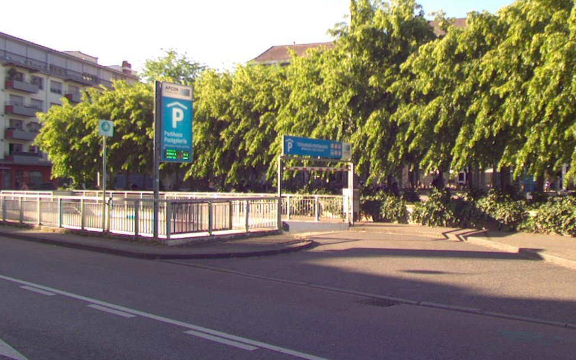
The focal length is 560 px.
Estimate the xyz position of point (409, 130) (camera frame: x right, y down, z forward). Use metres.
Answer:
(3.86, -1.51, 17.55)

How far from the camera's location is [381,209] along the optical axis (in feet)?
67.3

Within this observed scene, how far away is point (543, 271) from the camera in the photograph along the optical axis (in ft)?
32.7

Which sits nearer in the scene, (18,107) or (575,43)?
(575,43)

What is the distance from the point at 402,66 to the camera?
18441 mm

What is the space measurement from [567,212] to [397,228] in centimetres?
568

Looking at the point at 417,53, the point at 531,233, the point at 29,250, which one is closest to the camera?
the point at 29,250

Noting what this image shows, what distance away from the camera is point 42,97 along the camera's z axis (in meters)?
70.5

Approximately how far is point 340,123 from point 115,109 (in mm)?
17697

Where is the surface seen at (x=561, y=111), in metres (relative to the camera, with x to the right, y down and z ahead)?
(7.01, -1.70, 14.08)

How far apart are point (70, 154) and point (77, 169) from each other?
4.02 ft

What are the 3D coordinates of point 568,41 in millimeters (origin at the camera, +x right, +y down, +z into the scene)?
(6814, -3275, 13350)

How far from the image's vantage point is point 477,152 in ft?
53.4

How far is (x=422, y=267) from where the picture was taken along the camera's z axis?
10.5 metres

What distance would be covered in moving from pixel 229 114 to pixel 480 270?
2005 centimetres

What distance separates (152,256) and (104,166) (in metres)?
23.2

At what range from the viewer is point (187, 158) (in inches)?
584

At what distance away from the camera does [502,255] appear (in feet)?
38.7

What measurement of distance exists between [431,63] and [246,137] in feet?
38.2

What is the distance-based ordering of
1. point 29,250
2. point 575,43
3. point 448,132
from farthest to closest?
point 448,132
point 29,250
point 575,43

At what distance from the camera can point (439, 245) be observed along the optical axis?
45.1 ft

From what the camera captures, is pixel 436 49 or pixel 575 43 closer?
pixel 575 43

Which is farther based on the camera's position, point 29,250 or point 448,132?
point 448,132
